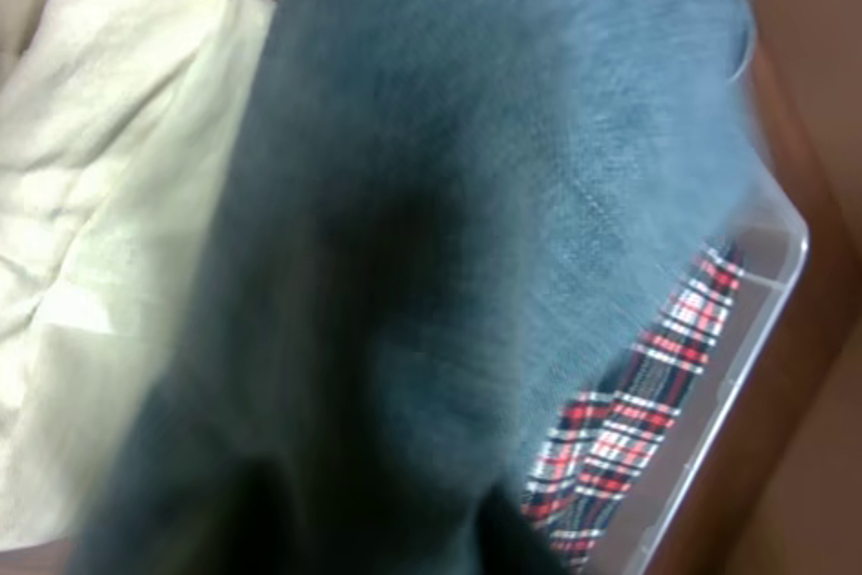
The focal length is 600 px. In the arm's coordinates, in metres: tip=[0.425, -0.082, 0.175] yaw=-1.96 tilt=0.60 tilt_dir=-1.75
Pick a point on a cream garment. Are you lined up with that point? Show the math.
Cream garment: at (2, 338)
Spot straight below the gripper: (170, 279)
Error right in the picture ≈ -0.047 m
Error up in the picture ≈ -0.011 m
Picture right, in the arm's axes = (cos(yaw), sin(yaw)) = (cos(-1.96), sin(-1.96)) = (-0.379, -0.925)
Picture up, in the arm's axes = (-sin(yaw), cos(yaw)) = (0.925, -0.379)
Move = error right × picture right + error up × picture up = -0.047 × (-0.379, -0.925) + (-0.011) × (0.925, -0.379) = (0.008, 0.048) m
Goal = tip + move = (0.425, -0.082) + (0.008, 0.048) = (0.433, -0.034) m
Distance to move = √(0.008² + 0.048²) = 0.049 m
Lined up (within 0.02 m)? 0.049 ≥ 0.02, so no
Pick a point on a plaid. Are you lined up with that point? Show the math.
Plaid: at (616, 420)
Spot straight below the gripper: (170, 279)
Error right in the picture ≈ 0.178 m
Error up in the picture ≈ -0.089 m
Picture right, in the arm's axes = (cos(yaw), sin(yaw)) = (cos(-1.96), sin(-1.96)) = (-0.379, -0.925)
Picture up, in the arm's axes = (-sin(yaw), cos(yaw)) = (0.925, -0.379)
Move = error right × picture right + error up × picture up = 0.178 × (-0.379, -0.925) + (-0.089) × (0.925, -0.379) = (-0.150, -0.131) m
Goal = tip + move = (0.425, -0.082) + (-0.150, -0.131) = (0.275, -0.213) m
Distance to move = √((-0.150)² + (-0.131)²) = 0.199 m
Lined up (within 0.02 m)? 0.199 ≥ 0.02, so no
